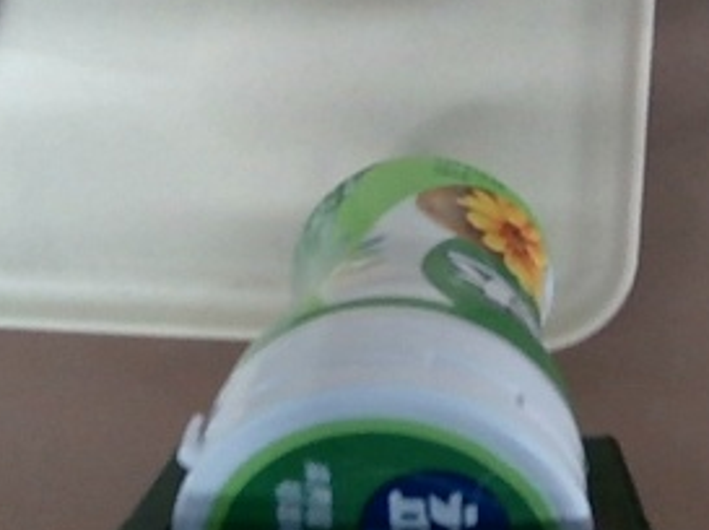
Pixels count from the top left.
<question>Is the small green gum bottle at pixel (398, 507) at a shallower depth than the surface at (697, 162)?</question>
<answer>yes</answer>
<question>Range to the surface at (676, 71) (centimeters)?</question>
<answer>around 26.8 cm</answer>
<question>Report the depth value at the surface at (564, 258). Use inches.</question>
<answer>around 11.8 in</answer>
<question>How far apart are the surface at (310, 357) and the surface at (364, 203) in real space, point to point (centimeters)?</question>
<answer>around 6.0 cm</answer>
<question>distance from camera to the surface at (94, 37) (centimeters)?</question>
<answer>around 29.6 cm</answer>
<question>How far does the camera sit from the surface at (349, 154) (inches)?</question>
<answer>around 11.7 in</answer>
